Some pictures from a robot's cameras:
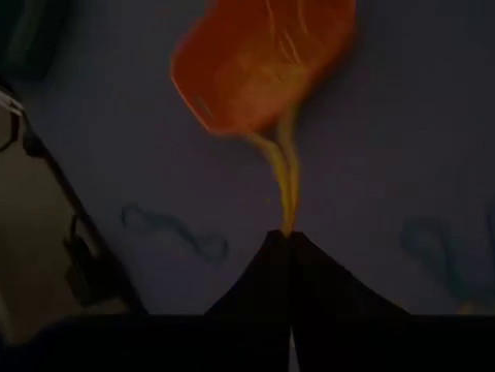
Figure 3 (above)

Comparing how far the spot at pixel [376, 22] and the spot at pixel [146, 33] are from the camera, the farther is the spot at pixel [146, 33].
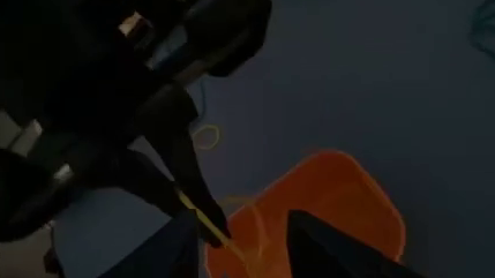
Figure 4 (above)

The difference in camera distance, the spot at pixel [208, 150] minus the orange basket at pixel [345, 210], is 4.9 inches.
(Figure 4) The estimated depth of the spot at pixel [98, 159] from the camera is 7.0 inches.
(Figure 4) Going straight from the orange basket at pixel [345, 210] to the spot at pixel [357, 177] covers 1.5 inches.
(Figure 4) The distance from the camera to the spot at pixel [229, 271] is 13.3 inches.
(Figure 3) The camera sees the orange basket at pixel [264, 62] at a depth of 12.1 inches.
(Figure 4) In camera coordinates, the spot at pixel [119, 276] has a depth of 2.4 inches.
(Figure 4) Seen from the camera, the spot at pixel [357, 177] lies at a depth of 12.3 inches.
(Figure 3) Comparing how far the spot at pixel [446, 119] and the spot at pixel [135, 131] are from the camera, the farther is the spot at pixel [135, 131].
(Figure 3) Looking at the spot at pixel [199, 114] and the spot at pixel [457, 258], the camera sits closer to the spot at pixel [457, 258].
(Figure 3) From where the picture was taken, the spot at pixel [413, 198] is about 10.0 inches away.
